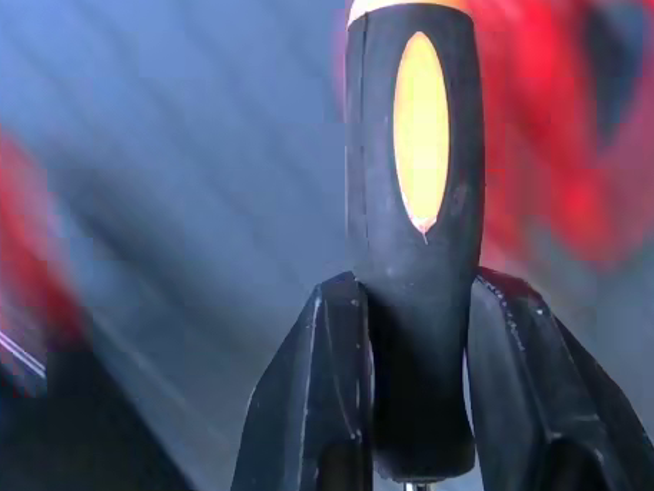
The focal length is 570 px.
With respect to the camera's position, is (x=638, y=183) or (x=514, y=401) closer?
(x=514, y=401)

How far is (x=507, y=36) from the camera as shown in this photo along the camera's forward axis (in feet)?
0.577

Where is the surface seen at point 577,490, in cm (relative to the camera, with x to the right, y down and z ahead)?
(2.8, 2.8, 6.2)

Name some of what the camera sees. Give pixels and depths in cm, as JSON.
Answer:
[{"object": "screwdriver", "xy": [412, 222], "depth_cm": 8.9}]

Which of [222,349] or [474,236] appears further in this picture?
[222,349]

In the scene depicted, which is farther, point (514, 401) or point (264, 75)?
point (264, 75)

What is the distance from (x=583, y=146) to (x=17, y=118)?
191 millimetres

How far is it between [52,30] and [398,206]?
145 millimetres

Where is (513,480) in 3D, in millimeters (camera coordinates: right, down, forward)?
(23, 29, 69)

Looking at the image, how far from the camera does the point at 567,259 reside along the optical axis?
0.211m

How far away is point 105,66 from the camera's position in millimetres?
183

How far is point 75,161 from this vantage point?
0.647 feet

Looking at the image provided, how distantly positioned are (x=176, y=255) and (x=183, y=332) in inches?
1.37

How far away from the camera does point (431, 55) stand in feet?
0.292

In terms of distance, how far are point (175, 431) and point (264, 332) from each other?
0.066 meters

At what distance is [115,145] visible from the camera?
19.4cm

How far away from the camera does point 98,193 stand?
20.3 centimetres

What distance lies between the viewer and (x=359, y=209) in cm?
9.4
